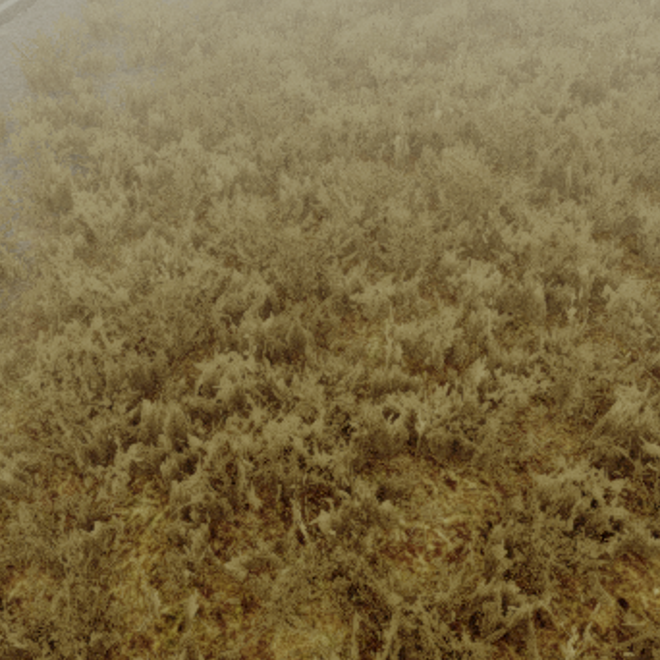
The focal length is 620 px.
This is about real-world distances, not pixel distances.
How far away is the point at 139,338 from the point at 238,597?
1.83 m

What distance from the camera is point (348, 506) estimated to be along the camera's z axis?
3528mm

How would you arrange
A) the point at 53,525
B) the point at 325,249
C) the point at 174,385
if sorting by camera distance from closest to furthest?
1. the point at 53,525
2. the point at 174,385
3. the point at 325,249

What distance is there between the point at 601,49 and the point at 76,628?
744 centimetres

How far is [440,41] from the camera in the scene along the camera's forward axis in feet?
25.8

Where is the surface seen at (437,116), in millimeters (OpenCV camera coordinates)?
(1054, -2174, 6285)

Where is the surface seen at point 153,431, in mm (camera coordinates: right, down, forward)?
(-1140, 638, 3894)

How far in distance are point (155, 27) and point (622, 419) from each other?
710 cm

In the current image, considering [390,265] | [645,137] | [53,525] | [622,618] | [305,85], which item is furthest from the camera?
[305,85]

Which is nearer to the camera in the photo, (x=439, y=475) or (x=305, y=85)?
(x=439, y=475)

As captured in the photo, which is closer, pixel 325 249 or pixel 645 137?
pixel 325 249

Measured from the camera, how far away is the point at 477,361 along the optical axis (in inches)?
166

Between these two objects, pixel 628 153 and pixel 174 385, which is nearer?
pixel 174 385

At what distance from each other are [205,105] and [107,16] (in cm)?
364

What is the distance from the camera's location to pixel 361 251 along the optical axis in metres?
5.19

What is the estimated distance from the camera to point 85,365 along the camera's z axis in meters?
3.97

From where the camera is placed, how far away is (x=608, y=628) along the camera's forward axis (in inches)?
135

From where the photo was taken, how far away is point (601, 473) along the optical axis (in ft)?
11.4

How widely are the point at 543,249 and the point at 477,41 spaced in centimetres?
454

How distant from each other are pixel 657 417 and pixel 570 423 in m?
0.56

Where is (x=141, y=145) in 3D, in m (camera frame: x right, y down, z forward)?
(-1.97, -1.93, 6.10)

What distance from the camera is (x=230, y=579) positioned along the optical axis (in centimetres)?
347

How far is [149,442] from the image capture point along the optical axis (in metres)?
3.93
